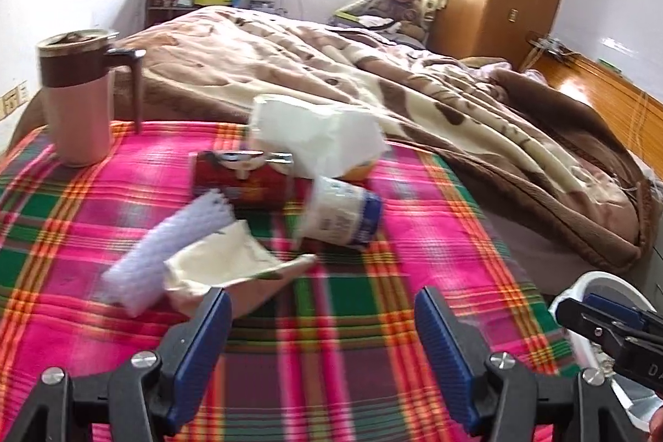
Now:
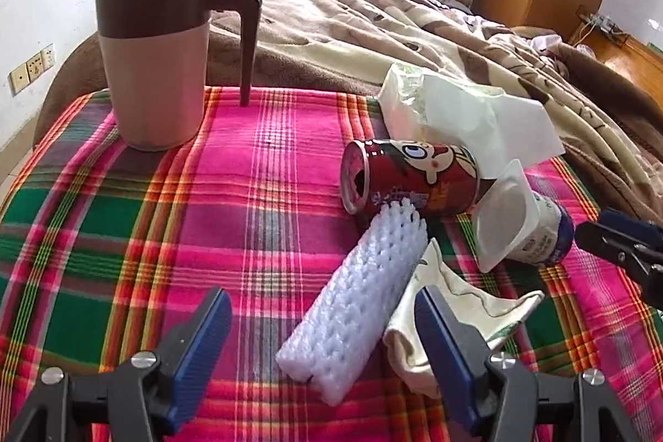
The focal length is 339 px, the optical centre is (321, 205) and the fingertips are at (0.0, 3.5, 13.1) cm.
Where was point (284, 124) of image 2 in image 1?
[168, 147]
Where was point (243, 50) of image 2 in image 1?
[131, 95]
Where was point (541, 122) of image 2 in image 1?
[371, 128]
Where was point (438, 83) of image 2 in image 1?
[281, 106]
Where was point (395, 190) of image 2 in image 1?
[213, 184]
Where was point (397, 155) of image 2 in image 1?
[213, 159]
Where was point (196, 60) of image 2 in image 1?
[100, 104]
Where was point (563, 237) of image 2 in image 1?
[370, 219]
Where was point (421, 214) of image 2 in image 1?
[231, 202]
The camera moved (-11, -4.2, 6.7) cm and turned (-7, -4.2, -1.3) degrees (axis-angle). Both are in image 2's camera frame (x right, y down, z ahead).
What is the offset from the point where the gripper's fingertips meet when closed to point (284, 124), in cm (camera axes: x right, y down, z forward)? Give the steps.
Same point in image 1: (168, 147)
Lens distortion: too large to triangulate
Estimated depth: about 27.6 cm
Right of the camera = (x - centre x) * depth / focal length = (284 - 321) * 27.6 / 339 = -3.0 cm
Down from the camera = (y - centre y) * depth / focal length = (124 - 205) * 27.6 / 339 = -6.6 cm
From the fingertips = (right, down, depth) - fingertips = (-3.0, -6.6, 27.6) - (0.0, 3.5, 13.1) = (-3.0, -10.1, 14.5) cm
Between the fingers? no
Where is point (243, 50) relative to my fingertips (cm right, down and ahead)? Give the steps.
Same point in image 1: (131, 95)
Lens distortion: too large to triangulate
Estimated depth: about 21.5 cm
Right of the camera: about -5.4 cm
Down from the camera: about -10.9 cm
From the fingertips = (right, down, depth) - fingertips = (-5.4, -10.9, 21.5) - (0.0, 3.5, 13.1) = (-5.4, -14.4, 8.4) cm
Between the fingers? no
